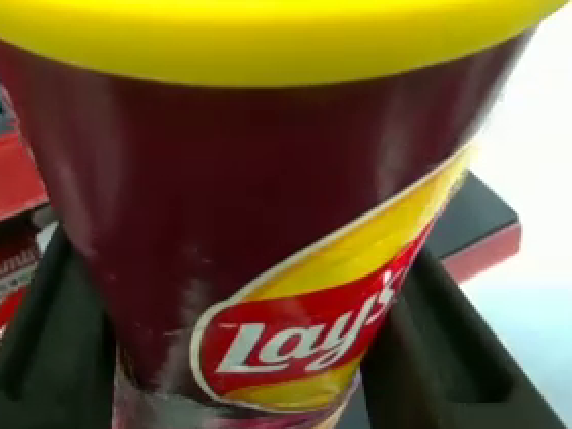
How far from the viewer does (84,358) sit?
81 mm

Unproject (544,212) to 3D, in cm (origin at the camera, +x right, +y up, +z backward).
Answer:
(55.6, 0.2, -155.9)

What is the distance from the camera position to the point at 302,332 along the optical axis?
0.243ft

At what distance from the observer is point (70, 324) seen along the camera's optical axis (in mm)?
85

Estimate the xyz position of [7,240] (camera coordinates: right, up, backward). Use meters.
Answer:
(-0.328, -0.032, -0.744)

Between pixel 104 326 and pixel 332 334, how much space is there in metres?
0.03

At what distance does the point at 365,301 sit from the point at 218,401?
25 millimetres

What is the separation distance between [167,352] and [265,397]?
1.5 cm

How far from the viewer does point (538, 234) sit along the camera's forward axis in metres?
1.52

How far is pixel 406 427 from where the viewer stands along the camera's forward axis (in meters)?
0.09

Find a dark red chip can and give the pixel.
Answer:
(283, 236)

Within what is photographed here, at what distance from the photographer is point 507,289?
142.6 centimetres

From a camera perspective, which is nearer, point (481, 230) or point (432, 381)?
point (432, 381)

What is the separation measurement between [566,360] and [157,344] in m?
1.42

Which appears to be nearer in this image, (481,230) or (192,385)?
(192,385)

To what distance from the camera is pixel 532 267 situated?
1469 millimetres

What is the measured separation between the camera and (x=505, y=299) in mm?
1409
